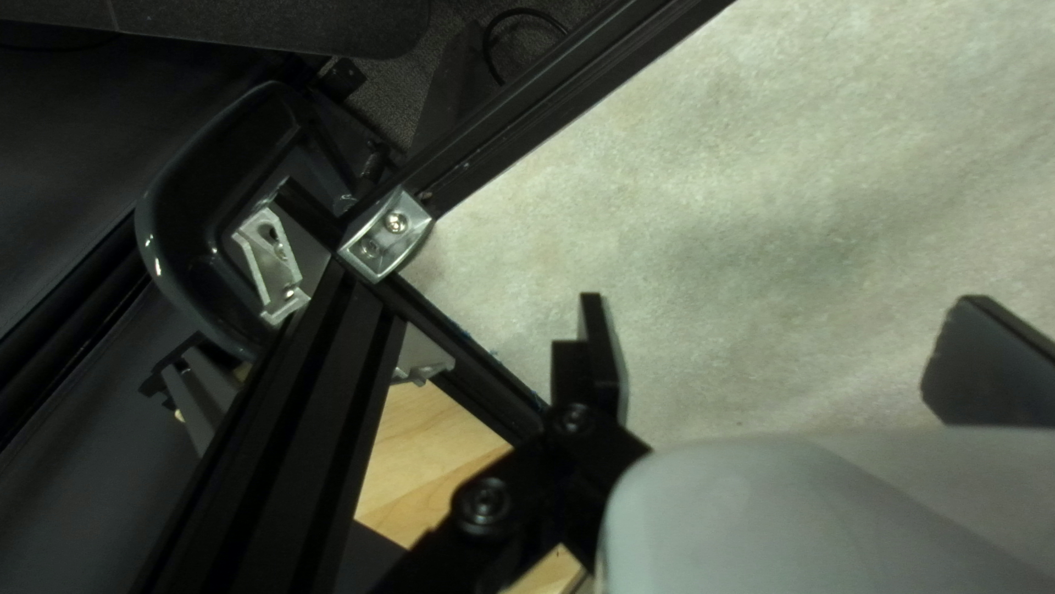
- the silver corner bracket near (386, 234) physical width: 2.3cm.
- the silver corner bracket near (386, 234) end-to-end length: 3.5cm.
